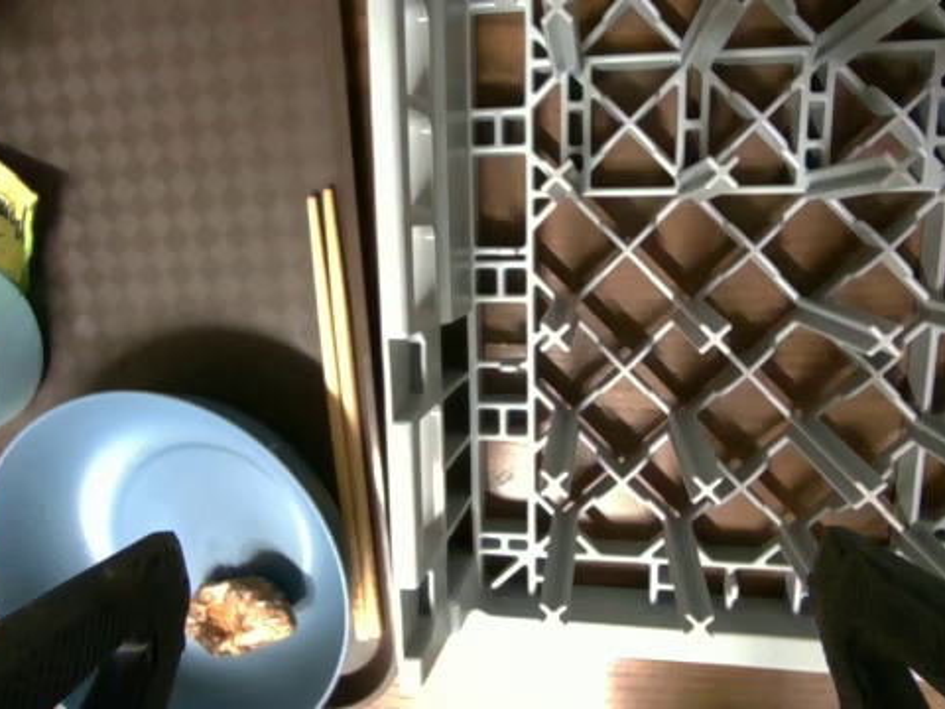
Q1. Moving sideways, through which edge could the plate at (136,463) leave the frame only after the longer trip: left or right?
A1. right

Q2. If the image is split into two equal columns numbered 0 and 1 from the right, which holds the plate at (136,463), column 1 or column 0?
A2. column 1

